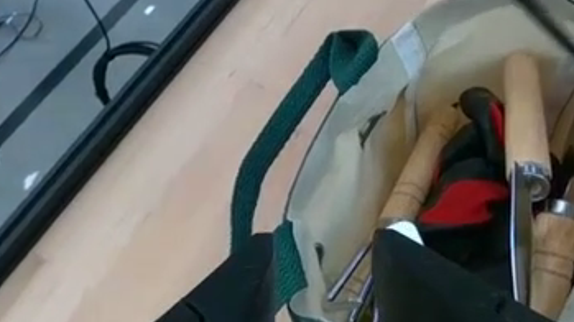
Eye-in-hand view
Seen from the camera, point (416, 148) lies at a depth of 27.2 centimetres.
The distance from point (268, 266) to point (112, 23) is 192.1 centimetres.
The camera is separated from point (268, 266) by 8.8 centimetres.
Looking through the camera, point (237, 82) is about 44.0 centimetres away.
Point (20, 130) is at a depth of 164.3 centimetres.
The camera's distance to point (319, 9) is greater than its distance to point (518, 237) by 27.1 centimetres.
